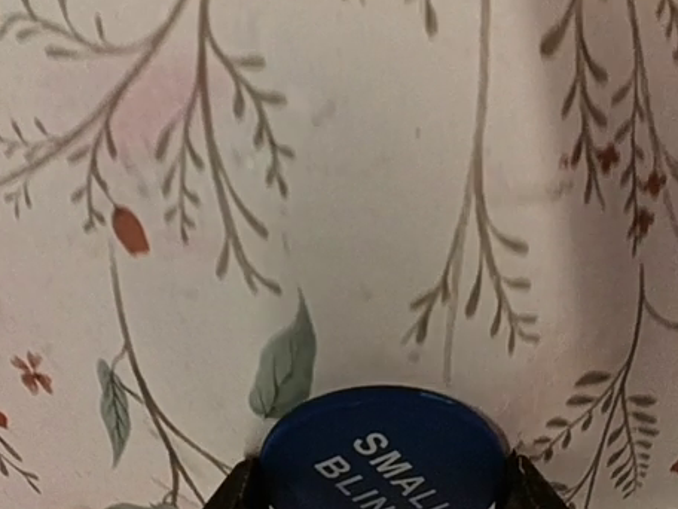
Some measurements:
Could you work out the distance between the point at (139, 109) and the point at (619, 354), in meters?
0.091 metres
How far from the camera would you say the point at (176, 164) is, in meters?
0.071 metres
Looking at this photo, what's the depth of the point at (445, 450), in meters?
0.087 metres
What depth would a depth sensor at the camera report for the point at (11, 18), in meters?
0.062 metres
the depth at the point at (139, 109), in meters?
0.068 metres
Estimate the distance between the camera and the point at (619, 354). (in meters)
0.082 metres
How far is the point at (305, 34) from where the picture was taken, in meters?
0.063 metres
